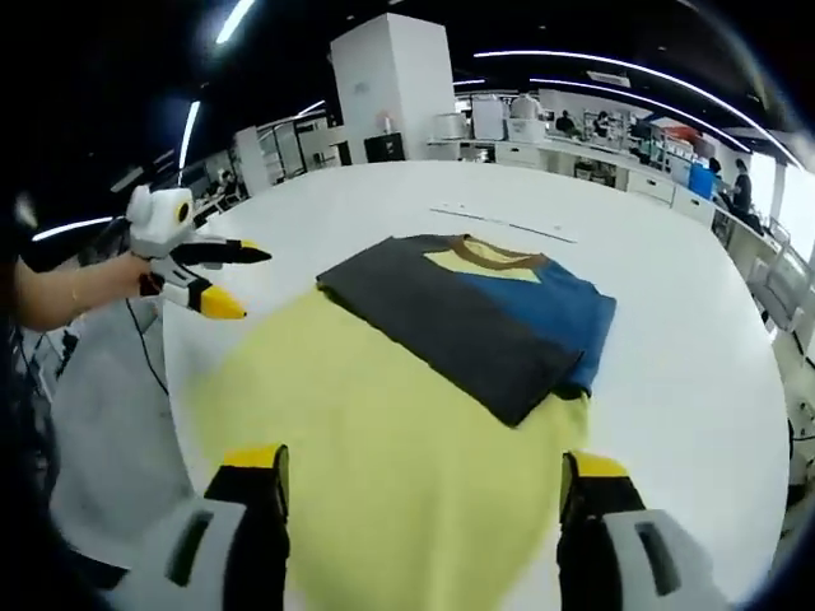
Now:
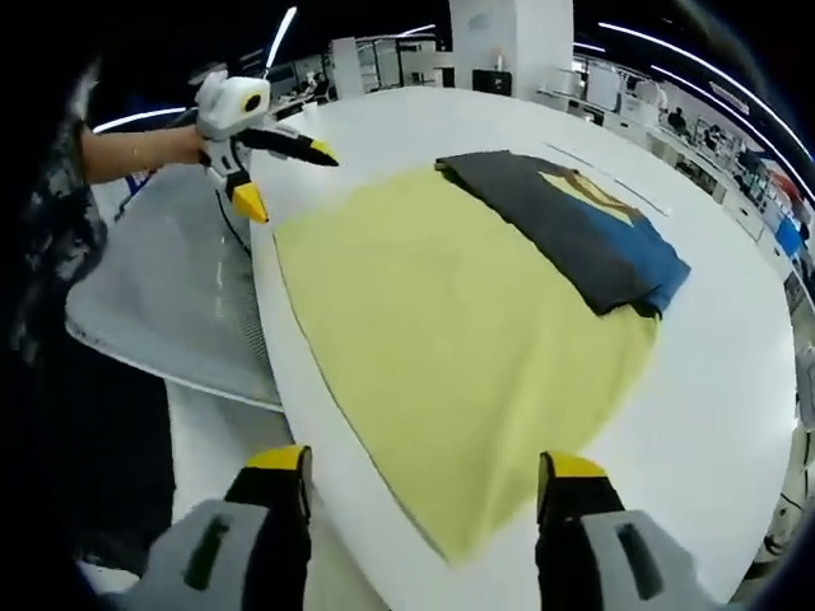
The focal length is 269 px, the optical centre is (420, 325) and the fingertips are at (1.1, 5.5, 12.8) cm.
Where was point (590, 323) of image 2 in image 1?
[504, 438]
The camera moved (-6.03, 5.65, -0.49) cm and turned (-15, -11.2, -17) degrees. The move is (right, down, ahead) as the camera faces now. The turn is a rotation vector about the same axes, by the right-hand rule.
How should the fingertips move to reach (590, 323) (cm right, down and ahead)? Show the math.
Match in image 1: (504, 438)
Lens distortion: too large to triangulate
Depth by eye ≈ 18.0 cm
Right of the camera ≈ 13.3 cm
Down from the camera ≈ -0.1 cm
Offset = (right, down, depth) − fingertips = (13.3, -0.1, 18.0) − (1.1, 5.5, 12.8) = (12.2, -5.6, 5.2) cm
Between the fingers? no
